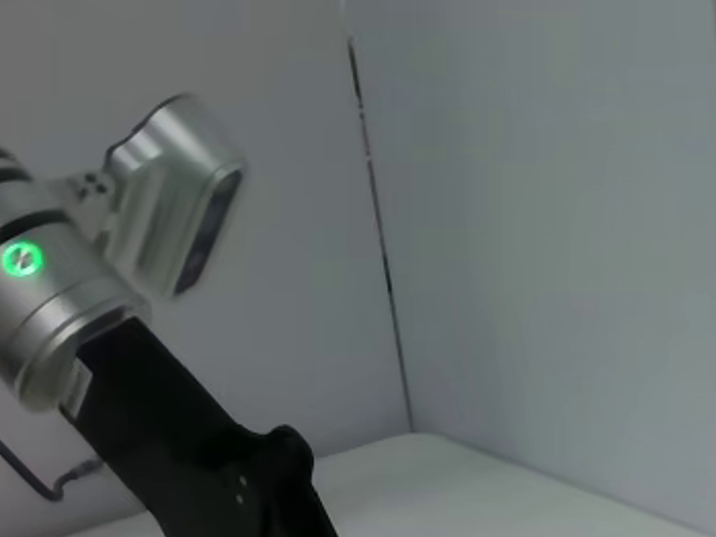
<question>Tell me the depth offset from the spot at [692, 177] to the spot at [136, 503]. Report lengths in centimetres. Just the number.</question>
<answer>29.0</answer>
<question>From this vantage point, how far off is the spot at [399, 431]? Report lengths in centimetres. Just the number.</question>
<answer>100.3</answer>
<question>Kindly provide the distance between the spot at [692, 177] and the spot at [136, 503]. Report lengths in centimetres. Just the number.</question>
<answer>49.0</answer>
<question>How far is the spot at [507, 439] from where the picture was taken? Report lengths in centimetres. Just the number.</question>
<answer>86.9</answer>
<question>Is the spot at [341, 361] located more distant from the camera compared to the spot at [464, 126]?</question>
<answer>Yes.</answer>
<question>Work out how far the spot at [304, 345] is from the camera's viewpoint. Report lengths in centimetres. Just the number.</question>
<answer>96.2</answer>
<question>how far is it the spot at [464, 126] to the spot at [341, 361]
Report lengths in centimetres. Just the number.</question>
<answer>24.2</answer>
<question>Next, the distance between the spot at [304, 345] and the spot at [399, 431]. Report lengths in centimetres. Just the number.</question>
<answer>11.1</answer>
